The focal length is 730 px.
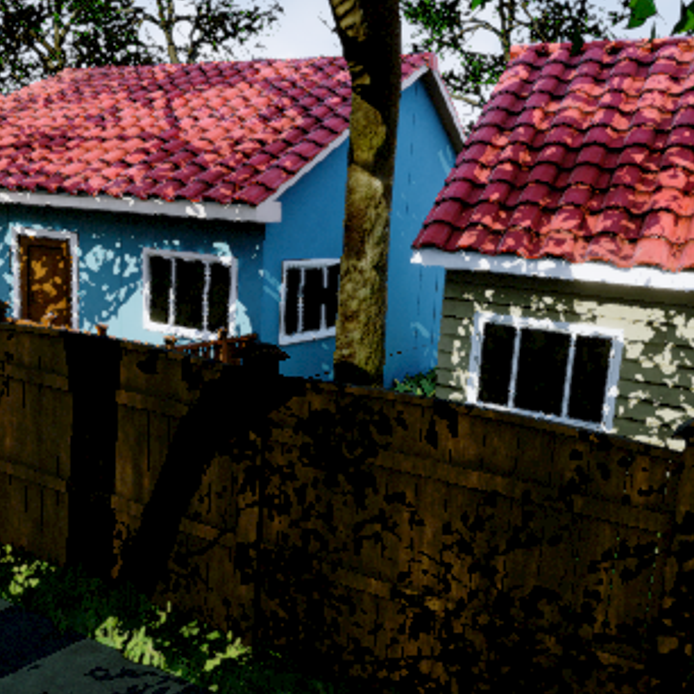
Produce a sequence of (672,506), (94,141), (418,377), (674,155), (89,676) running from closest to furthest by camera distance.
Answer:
(672,506) → (89,676) → (674,155) → (94,141) → (418,377)

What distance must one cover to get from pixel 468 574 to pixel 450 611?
318 mm

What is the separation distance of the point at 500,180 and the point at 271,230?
3668 mm

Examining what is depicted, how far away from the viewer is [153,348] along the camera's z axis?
251 inches

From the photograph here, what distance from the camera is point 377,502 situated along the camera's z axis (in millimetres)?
5442

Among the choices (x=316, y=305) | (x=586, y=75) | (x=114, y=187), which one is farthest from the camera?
(x=316, y=305)

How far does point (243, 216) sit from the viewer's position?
35.3ft

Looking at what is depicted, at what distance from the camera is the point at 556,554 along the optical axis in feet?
15.7

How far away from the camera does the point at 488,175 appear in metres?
10.2

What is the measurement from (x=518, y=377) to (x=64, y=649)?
6319 mm

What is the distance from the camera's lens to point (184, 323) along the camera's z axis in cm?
1244

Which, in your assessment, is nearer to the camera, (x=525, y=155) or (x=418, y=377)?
(x=525, y=155)

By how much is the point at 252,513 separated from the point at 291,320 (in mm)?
6670

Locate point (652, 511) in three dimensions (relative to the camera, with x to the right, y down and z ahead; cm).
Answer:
(191, 102, 441)

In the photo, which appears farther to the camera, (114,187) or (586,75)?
(114,187)

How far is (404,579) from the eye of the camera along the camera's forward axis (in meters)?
5.40

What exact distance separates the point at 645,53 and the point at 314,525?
9.32m

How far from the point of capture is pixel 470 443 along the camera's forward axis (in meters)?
5.00

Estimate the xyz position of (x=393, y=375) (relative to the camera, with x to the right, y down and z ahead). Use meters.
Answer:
(1.09, 0.63, 16.10)

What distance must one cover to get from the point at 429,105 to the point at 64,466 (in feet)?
38.2

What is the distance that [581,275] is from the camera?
8.70m

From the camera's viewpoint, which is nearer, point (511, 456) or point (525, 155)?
point (511, 456)

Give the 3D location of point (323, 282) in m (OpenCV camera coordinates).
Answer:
(-0.38, -1.16, 13.08)
